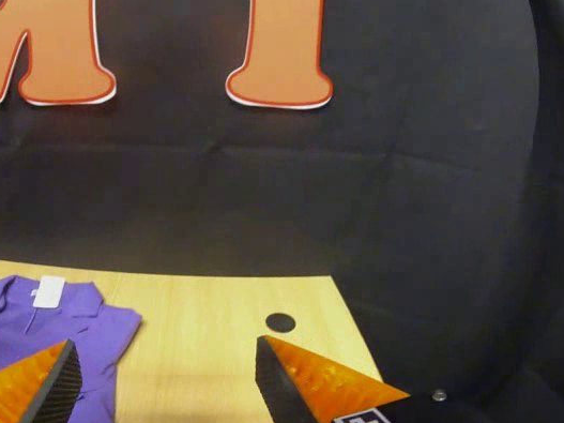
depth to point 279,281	71 centimetres.
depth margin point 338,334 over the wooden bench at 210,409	19 centimetres.
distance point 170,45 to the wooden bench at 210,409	57 centimetres.
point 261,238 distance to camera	65 centimetres.
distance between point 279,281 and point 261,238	13 centimetres.
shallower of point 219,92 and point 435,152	Point 219,92.
